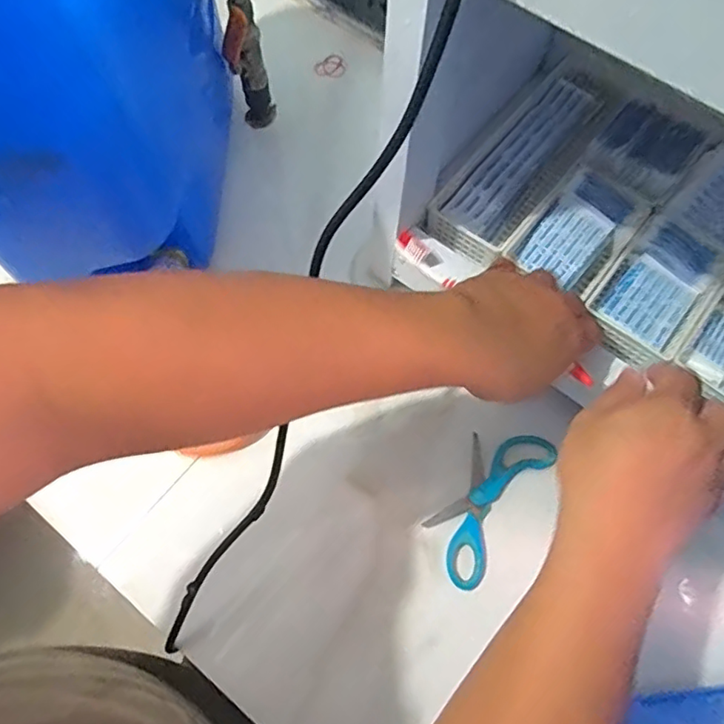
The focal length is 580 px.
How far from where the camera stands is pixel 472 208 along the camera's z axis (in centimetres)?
50.4

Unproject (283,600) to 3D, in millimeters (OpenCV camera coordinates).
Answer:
(-63, 192, 466)

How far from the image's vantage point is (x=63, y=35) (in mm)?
304

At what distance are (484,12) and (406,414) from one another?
0.378m

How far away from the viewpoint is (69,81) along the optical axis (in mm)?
326

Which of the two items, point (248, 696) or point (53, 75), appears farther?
point (248, 696)

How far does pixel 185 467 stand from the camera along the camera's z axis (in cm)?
48.8

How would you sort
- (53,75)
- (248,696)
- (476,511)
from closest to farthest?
(53,75)
(248,696)
(476,511)

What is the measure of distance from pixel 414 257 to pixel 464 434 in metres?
0.160

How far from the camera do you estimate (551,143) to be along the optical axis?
538mm

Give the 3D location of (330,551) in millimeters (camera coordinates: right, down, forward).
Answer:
(-26, 157, 481)

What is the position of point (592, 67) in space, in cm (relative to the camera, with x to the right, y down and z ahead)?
(22.1, -28.1, 55.4)

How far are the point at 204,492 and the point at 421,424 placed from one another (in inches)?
7.68

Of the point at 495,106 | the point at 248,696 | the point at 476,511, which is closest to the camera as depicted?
the point at 248,696

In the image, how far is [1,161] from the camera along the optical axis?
349 millimetres

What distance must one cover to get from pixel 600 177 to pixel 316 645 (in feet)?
1.465

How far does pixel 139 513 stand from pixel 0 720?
0.186 meters

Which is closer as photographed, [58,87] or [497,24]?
[58,87]

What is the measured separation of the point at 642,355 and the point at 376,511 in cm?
24.8

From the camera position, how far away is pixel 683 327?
463mm

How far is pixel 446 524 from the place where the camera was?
47.9 centimetres

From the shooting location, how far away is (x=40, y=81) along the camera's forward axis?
1.052 feet

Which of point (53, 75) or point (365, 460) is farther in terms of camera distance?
point (365, 460)
